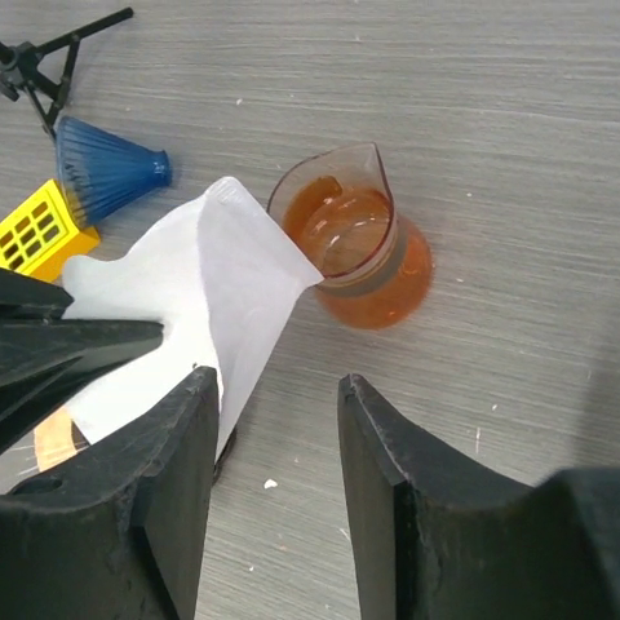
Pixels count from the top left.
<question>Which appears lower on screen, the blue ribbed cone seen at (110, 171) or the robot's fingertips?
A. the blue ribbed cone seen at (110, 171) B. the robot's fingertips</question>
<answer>B</answer>
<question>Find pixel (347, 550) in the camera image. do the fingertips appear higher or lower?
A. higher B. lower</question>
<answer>A</answer>
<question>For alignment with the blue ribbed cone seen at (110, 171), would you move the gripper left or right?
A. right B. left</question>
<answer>B</answer>
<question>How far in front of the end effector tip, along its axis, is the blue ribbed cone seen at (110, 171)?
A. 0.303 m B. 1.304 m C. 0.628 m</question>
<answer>A</answer>
